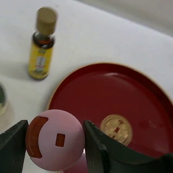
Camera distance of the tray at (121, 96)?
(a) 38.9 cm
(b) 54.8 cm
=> a
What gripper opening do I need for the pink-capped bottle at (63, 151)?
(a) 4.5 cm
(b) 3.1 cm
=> a
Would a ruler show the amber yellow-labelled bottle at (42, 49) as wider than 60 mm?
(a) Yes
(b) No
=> b
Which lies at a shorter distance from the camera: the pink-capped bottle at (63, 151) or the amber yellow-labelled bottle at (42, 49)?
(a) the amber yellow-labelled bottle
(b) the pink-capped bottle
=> b
